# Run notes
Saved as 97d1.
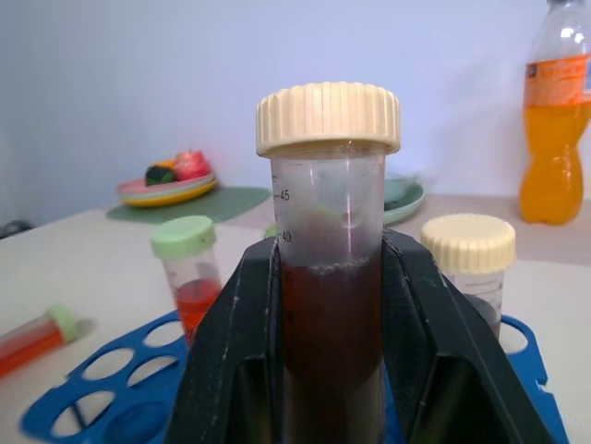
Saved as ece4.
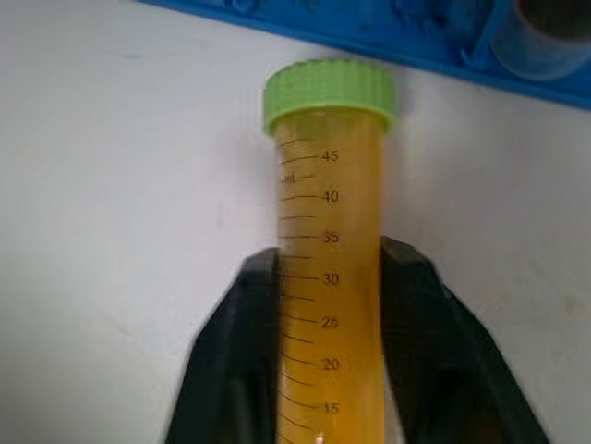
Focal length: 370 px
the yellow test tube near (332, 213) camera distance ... 87 mm
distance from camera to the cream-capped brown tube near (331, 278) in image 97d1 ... 78 mm
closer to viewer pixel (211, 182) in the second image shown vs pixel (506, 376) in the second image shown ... pixel (506, 376) in the second image shown
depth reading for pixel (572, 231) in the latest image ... 106 mm
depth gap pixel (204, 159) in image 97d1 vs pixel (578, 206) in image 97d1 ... 364 mm
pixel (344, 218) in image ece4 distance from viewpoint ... 87 mm
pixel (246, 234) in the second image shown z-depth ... 127 mm
